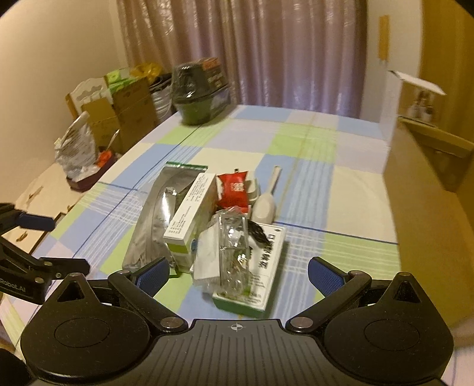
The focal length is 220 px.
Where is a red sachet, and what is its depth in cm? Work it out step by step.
Position in the image: (232, 190)
Endpoints: (221, 191), (246, 191)
Size in the image = 246 - 221 = 25 px
Real size: about 3.5 cm
Depth = focal length * real size / size in the image = 220 * 3.5 / 25 = 30.8 cm
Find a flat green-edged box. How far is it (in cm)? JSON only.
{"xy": [260, 276], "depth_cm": 22.6}
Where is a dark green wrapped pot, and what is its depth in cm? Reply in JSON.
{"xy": [195, 95], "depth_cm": 51.2}
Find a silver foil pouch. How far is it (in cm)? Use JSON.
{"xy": [157, 220], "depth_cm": 26.6}
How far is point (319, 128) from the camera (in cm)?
52.1
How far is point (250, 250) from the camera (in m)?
0.252
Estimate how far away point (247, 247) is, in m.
0.208
